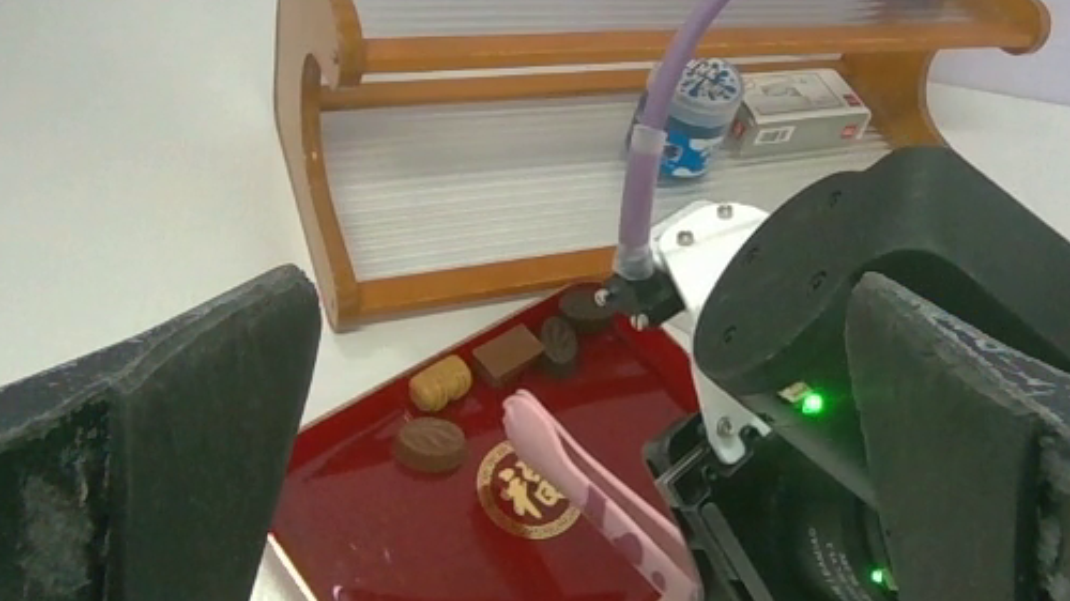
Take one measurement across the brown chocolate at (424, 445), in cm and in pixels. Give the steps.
True size: about 3.4 cm
Opposite edges: (394, 445), (465, 445)
Apparent size = 465 - 394 = 71 px
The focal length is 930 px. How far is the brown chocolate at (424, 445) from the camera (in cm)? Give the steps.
Distance from the camera = focal length * true size / apparent size = 930 * 3.4 / 71 = 44.5 cm
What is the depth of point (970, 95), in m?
0.88
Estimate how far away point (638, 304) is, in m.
0.29
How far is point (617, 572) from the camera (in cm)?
44.7
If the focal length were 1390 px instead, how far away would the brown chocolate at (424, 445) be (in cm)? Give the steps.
Distance from the camera = focal length * true size / apparent size = 1390 * 3.4 / 71 = 66.6 cm
